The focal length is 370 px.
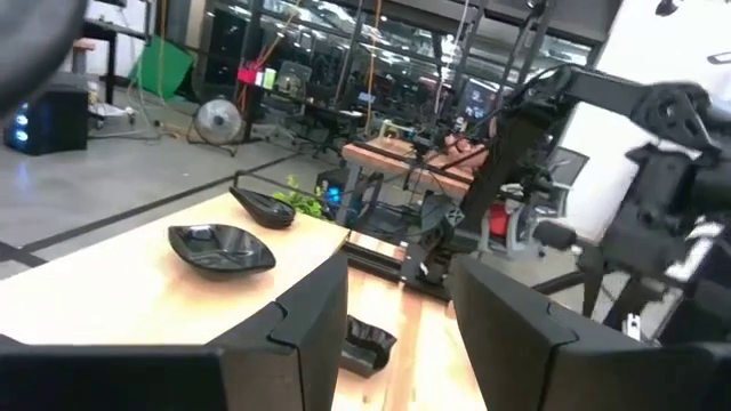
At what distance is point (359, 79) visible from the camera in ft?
13.78

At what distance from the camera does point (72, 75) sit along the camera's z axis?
3114 millimetres

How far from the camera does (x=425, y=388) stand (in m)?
0.51

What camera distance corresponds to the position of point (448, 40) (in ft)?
14.61

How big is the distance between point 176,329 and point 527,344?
287mm

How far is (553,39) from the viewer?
425.5 cm

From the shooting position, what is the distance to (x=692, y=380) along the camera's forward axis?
0.04m

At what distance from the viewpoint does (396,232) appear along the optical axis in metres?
2.74

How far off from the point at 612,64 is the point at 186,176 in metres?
4.24

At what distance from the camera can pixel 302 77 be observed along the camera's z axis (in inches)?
163.75

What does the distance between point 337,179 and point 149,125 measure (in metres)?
2.63

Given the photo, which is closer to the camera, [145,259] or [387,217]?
[145,259]

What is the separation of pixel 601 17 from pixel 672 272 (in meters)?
4.84

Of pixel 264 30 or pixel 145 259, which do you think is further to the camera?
pixel 264 30

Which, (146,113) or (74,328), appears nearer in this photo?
(74,328)

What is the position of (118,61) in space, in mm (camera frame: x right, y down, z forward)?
(-2576, -1529, 3778)

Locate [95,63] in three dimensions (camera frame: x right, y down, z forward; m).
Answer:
(-2.641, -1.414, 3.547)

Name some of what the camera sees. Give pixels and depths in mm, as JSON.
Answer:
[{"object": "shelf", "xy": [366, 349], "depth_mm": 512}]
